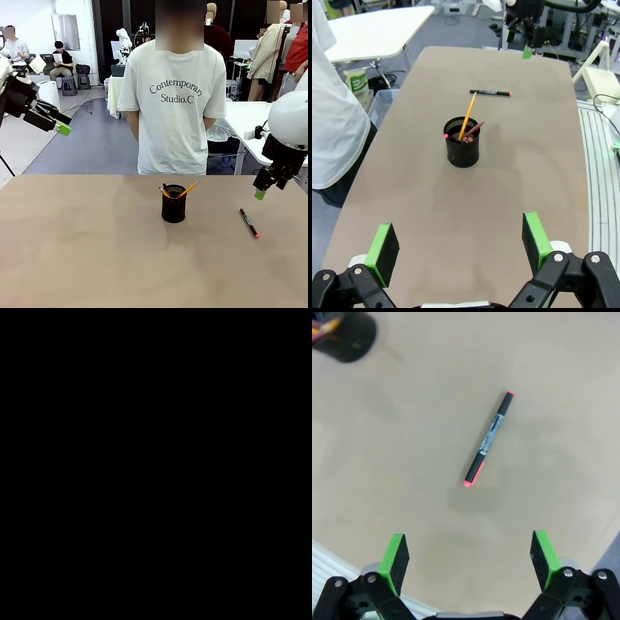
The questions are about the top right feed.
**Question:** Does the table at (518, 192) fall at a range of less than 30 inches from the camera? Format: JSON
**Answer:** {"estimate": true}

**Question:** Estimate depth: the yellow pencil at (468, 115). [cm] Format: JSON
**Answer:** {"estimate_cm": 53.5}

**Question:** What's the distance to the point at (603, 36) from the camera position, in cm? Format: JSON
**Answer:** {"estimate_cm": 213.5}

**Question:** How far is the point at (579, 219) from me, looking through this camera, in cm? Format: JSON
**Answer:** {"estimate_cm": 49.8}

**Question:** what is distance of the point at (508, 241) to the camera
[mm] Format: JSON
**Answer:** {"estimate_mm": 479}

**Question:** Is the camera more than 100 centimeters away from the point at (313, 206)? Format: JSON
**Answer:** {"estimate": true}

